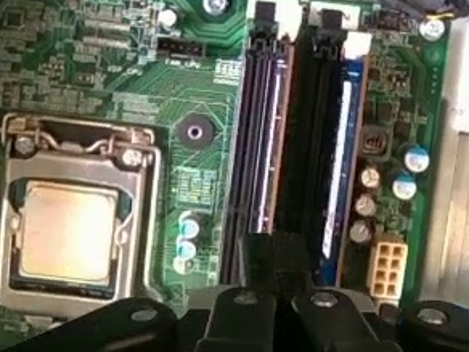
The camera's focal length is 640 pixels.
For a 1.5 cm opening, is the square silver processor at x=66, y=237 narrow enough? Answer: no
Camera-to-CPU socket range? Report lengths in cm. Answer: around 20.8 cm
